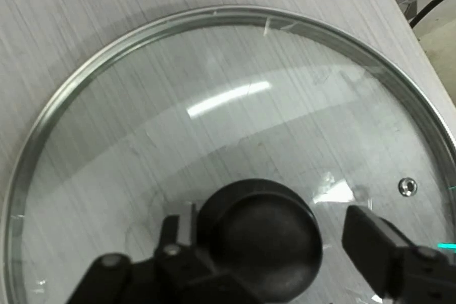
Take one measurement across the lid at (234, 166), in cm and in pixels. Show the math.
Real size ≈ 25.0 cm
Endpoints: (8, 195), (451, 139)
Apparent size = √((451 - 8)² + (195 - 139)²) = 447 px
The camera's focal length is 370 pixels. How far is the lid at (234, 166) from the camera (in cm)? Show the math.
Distance = focal length · real size / apparent size = 370 · 25.0 / 447 = 20.7 cm
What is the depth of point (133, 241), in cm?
20.5
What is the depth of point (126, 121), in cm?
20.9
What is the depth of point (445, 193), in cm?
21.6
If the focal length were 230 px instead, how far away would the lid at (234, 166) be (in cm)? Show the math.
Distance = focal length · real size / apparent size = 230 · 25.0 / 447 = 12.9 cm
